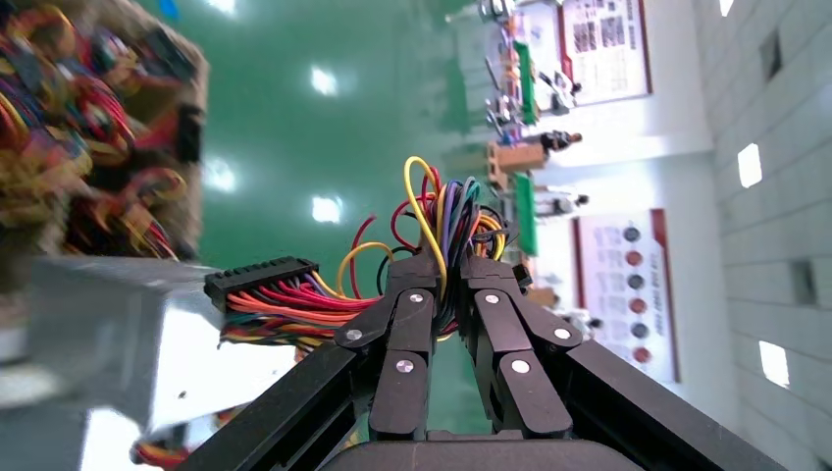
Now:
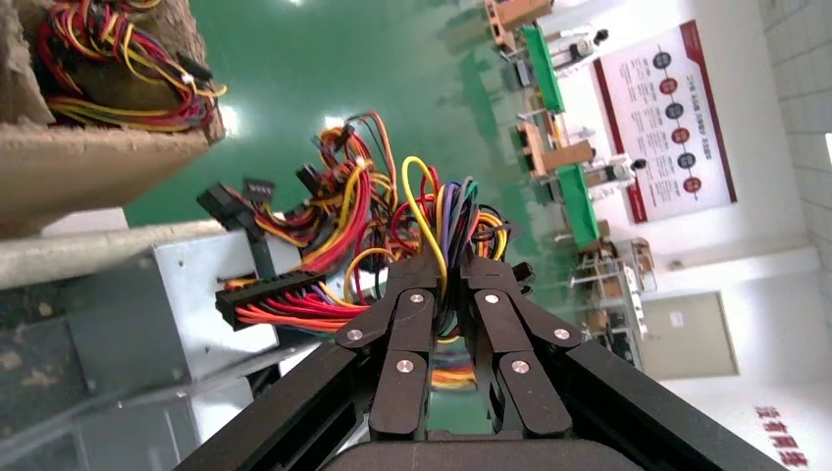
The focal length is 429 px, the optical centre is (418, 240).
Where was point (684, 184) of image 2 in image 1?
[634, 353]
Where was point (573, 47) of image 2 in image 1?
[556, 202]
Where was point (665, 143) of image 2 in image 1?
[623, 309]
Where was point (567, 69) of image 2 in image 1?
[548, 219]
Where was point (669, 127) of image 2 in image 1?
[629, 295]
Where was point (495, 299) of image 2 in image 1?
on the gripper
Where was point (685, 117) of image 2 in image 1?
[644, 290]
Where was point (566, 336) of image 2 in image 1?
on the gripper
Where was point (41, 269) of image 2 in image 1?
out of view
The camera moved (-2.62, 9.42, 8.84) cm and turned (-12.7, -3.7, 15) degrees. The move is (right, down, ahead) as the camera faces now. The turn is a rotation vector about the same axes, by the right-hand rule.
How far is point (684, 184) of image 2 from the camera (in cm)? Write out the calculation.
Same point in image 1: (634, 353)
Lens distortion: small
Without the rotation = (634, 353) rotated by (12.7, 3.7, -15) degrees = (675, 195)
Parallax in y = 195 - 184 = 11 px
Pixels from centre = 195 - 240 = -45 px
Depth = (focal length · move down - pixels from centre · move ahead) / parallax = (429 · 9.42 - (-45) · 8.84) / 11 = (4041.18 - (-397.8)) / 11 = 4438.98 / 11 = 403.5 cm
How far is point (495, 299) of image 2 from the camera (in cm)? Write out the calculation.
Same point in image 1: it moves with the camera, so can't triangulate
Depth by eye ≈ 11.4 cm
